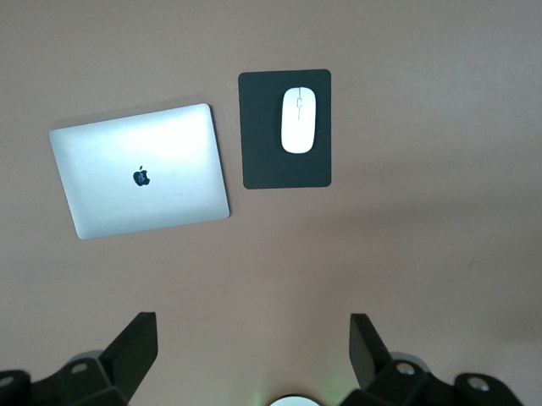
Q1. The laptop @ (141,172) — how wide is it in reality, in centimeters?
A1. 21.2 cm

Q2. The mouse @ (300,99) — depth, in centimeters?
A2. 56.8 cm

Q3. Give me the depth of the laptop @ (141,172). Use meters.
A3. 0.610 m

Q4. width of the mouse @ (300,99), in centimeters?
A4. 5.8 cm

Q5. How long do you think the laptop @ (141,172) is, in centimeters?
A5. 30.5 cm

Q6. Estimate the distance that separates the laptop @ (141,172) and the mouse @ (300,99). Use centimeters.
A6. 31.9 cm

